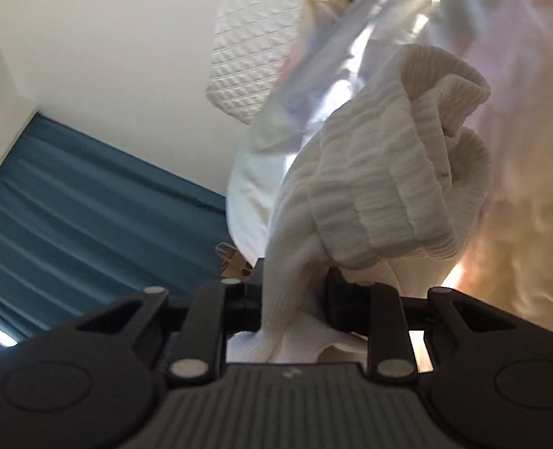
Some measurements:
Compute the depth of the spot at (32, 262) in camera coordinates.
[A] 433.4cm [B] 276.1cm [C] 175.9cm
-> [C] 175.9cm
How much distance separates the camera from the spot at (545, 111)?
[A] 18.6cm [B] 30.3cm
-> [A] 18.6cm
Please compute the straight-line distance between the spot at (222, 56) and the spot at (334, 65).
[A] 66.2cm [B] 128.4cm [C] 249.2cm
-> [A] 66.2cm
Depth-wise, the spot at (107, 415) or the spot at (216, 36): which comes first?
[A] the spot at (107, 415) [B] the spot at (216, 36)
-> [A] the spot at (107, 415)
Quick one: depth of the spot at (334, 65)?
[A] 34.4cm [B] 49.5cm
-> [B] 49.5cm
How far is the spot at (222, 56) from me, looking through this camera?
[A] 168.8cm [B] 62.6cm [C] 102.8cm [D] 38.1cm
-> [C] 102.8cm
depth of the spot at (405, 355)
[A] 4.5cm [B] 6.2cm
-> [B] 6.2cm
